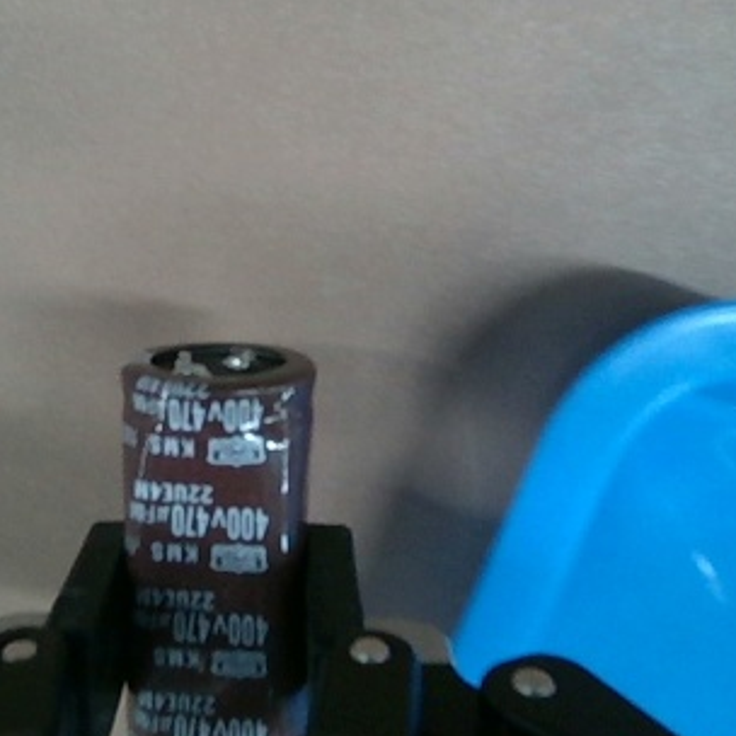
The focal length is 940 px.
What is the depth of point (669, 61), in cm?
17.9
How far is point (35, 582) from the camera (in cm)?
18.9
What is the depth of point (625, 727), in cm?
10.1
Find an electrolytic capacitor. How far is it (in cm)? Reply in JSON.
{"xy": [211, 558], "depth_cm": 13.1}
